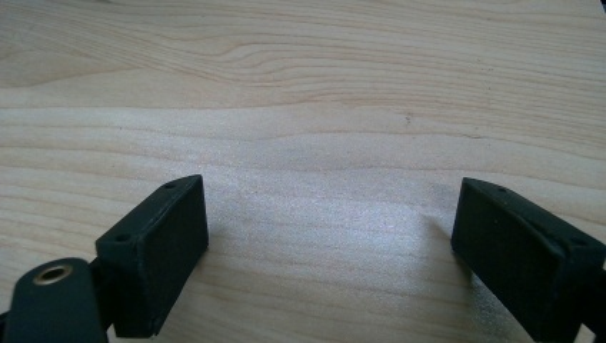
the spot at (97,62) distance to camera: 0.140 m
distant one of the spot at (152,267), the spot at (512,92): the spot at (512,92)
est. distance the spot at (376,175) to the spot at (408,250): 0.028 m
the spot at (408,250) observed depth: 0.099 m
